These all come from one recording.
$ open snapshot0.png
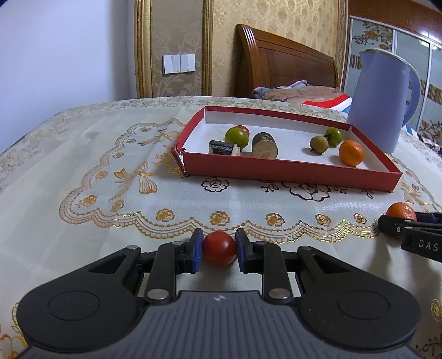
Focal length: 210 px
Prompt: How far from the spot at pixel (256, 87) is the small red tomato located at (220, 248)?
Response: 1.200 m

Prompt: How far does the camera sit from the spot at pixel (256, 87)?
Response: 1.135 m

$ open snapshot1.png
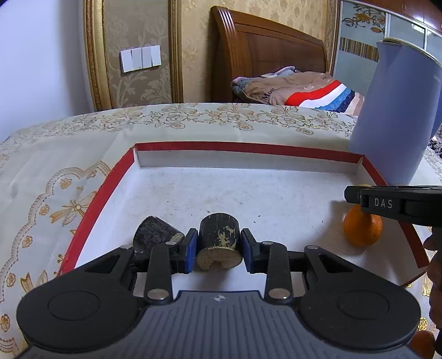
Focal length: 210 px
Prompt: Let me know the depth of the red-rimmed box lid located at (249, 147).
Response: 0.251 m

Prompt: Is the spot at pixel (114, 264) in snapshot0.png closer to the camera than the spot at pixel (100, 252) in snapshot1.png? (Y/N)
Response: Y

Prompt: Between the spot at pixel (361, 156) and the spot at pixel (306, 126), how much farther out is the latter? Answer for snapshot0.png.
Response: 0.112 m

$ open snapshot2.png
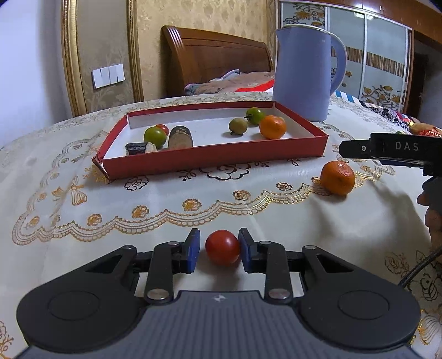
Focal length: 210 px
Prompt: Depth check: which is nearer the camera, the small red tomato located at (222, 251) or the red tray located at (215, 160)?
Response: the small red tomato

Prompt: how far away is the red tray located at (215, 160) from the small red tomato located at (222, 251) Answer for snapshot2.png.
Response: 0.148 m

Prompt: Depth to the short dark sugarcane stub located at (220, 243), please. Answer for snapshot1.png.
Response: 0.133 m

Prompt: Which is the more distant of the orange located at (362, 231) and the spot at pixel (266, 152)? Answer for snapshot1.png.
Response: the spot at pixel (266, 152)

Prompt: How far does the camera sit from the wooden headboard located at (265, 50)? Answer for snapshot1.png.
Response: 1.107 m

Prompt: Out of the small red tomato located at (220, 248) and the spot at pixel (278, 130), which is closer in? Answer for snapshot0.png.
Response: the small red tomato located at (220, 248)

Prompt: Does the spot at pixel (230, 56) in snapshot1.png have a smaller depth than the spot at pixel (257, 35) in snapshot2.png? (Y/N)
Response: Y

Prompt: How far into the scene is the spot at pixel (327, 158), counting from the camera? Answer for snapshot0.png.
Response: 0.300 m

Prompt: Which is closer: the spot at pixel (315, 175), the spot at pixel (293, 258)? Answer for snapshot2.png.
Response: the spot at pixel (293, 258)

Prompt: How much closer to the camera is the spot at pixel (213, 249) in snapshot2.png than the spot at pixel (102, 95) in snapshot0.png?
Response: 0.623 m

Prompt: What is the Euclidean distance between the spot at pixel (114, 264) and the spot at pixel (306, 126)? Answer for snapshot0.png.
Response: 0.409 m

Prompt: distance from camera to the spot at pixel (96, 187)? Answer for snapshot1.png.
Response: 0.227 m

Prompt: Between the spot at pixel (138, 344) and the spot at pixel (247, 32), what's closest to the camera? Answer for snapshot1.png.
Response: the spot at pixel (138, 344)

